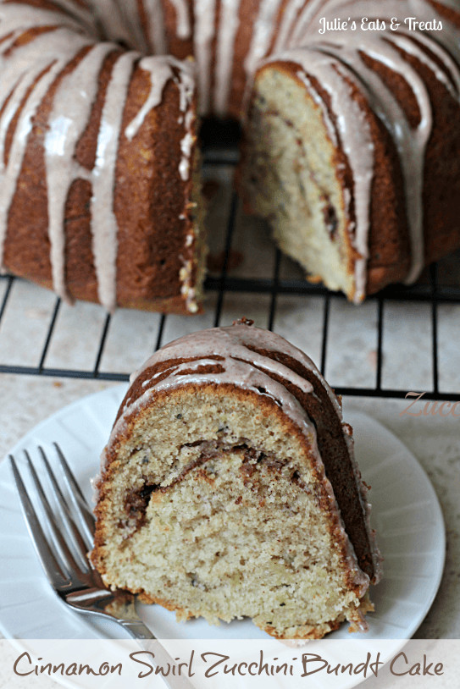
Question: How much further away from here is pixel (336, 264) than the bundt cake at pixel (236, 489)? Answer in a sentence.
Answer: Along the optical axis, pixel (336, 264) is offset behind the bundt cake at pixel (236, 489) by 13.0 cm.

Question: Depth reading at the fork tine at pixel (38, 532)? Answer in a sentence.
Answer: The distance from the camera to the fork tine at pixel (38, 532) is 38.8 cm.

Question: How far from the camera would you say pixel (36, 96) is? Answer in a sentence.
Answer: Seen from the camera, pixel (36, 96) lies at a depth of 45.3 cm.

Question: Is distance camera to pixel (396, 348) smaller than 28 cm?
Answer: No

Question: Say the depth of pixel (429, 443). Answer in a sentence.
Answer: The range from the camera to pixel (429, 443) is 45.3 cm.

